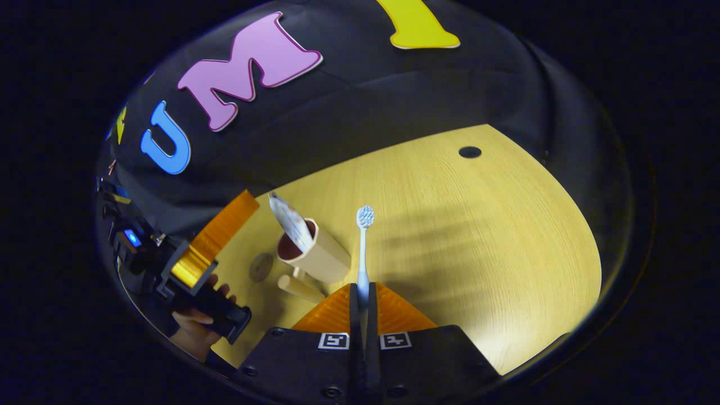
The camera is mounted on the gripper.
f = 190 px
Q: I need the depth offset of the round coaster at x=261, y=266 relative to the bench at x=478, y=236, please. Measure in meters. Answer in a sentence.
A: The round coaster at x=261, y=266 is farther by 0.150 metres.
Q: Quick one: depth of pixel x=269, y=323? Measure in meters. Answer in a sentence.
A: The depth is 0.242 metres.
Q: What is the range offset of the tube at x=287, y=216 behind the toothbrush at x=364, y=253? Measure in meters. Tell me briefly.
A: Close to 0.081 metres.
Q: Identify whichever of the cup at x=318, y=256 and pixel x=474, y=111 lies farther from the camera. Tell me briefly.
A: Pixel x=474, y=111, by depth.
Q: Tell me the distance from the camera to pixel x=374, y=166. Measure in meters. Tell me briefly.
A: Roughly 0.460 metres from the viewpoint.
Q: Guess how far pixel x=453, y=260 is from the lens. Measure in meters. Tell me briefly.
A: 0.210 metres or so.
